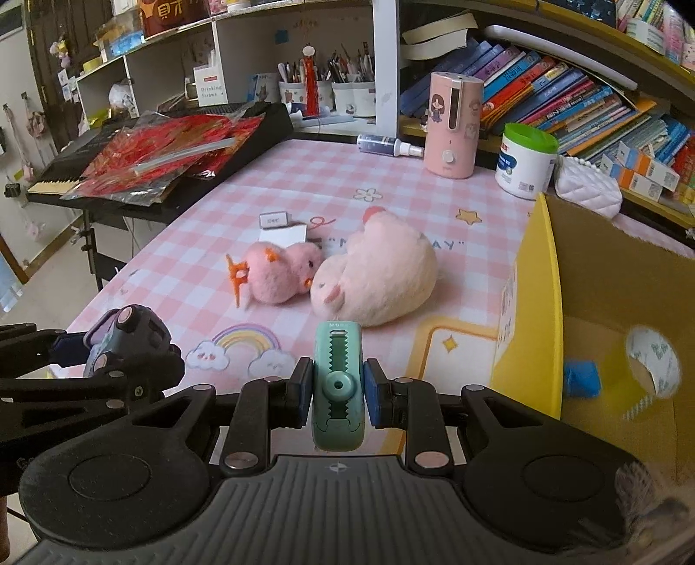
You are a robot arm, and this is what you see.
Quick sanity check: the mint green correction tape dispenser at 338,383 more than 20 centimetres out from the camera?
Nope.
Measure the pink chick plush at 282,274 to the spray bottle at 387,144, straight line. [cm] Round it.
Around 37 centimetres.
Say whether the pink humidifier at 454,126 is located less than 20 centimetres from the camera that shot this.
Nope.
From this vantage point, how far off is the yellow cardboard box at 534,313 in cm? Round it.
Around 17 centimetres.
Of the spray bottle at 387,144 and the pink chick plush at 282,274, which is a longer way from the camera?
The spray bottle.
How do the larger pink plush at 382,274 and the green lid at 532,136 compare, which is closer to the camera?
The larger pink plush.
How much is the distance from the pink humidifier at 454,126 to the larger pink plush at 382,274 in cm? Round it.
Around 32 centimetres.
I want to know how far the surface at 87,220 is from the camera. [cm] Round it.
Around 97 centimetres.
